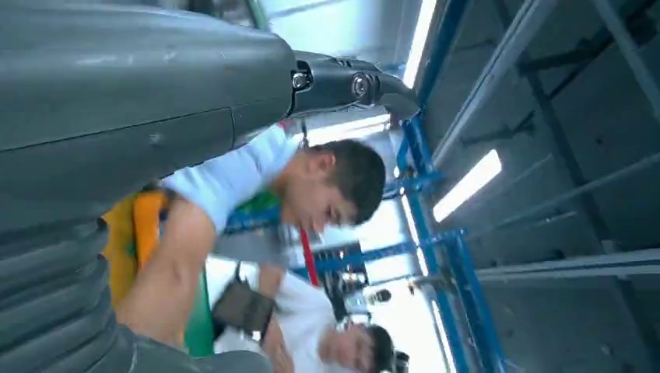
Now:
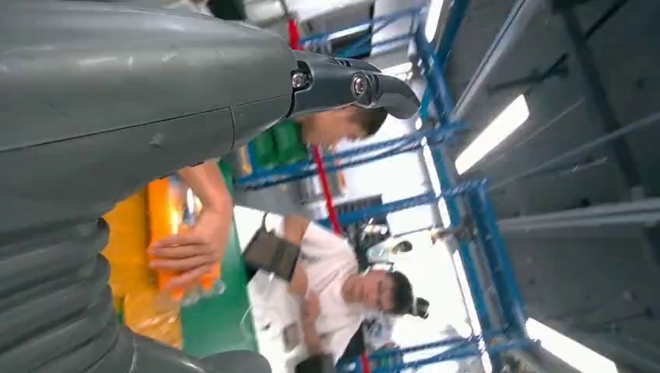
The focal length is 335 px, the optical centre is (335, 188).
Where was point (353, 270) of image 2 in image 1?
[330, 324]
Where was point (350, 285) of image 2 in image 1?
[327, 343]
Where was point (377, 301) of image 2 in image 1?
[356, 360]
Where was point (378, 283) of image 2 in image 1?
[357, 341]
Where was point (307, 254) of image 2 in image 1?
[282, 307]
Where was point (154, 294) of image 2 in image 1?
hidden
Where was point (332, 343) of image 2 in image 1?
out of view
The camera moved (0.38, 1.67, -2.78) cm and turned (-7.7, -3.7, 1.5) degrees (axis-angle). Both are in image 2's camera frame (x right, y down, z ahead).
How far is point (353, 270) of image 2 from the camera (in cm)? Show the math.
Same point in image 1: (330, 324)
Lens distortion: small
Without the rotation = (330, 324) rotated by (7.7, 3.7, -1.5) degrees = (354, 274)
Shift in y = 274 - 270 = 4 px, too small to triangulate
Depth by eye ≈ 137.7 cm
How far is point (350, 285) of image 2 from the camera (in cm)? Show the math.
Same point in image 1: (327, 343)
Lens distortion: small
Without the rotation = (327, 343) rotated by (7.7, 3.7, -1.5) degrees = (352, 291)
Shift in y = 291 - 285 = 6 px, too small to triangulate
Depth by eye ≈ 130.5 cm
